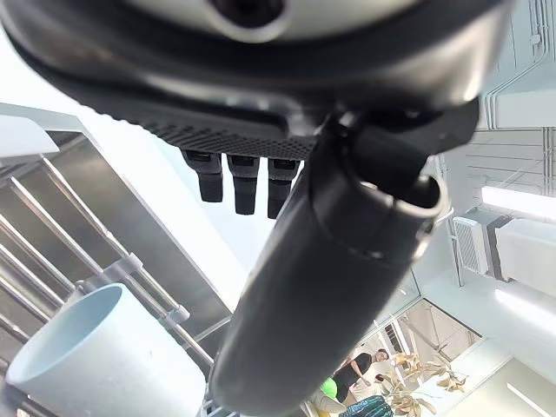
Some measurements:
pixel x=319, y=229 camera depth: 6.0 cm.
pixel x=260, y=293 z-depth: 7.4 cm.
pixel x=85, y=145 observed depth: 36.1 cm.
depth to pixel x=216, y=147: 8.1 cm.
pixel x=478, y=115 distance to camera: 5.6 cm.
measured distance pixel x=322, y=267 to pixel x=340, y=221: 1.2 cm.
